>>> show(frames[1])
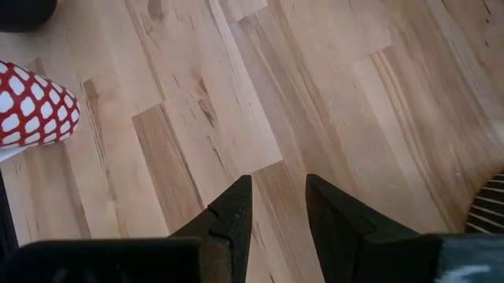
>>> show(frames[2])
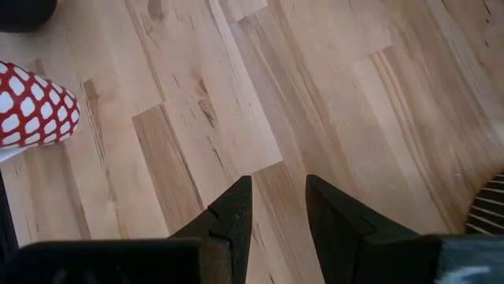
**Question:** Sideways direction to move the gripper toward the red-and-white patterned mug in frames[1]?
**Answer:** Left

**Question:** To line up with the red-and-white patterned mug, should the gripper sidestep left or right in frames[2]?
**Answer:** Left

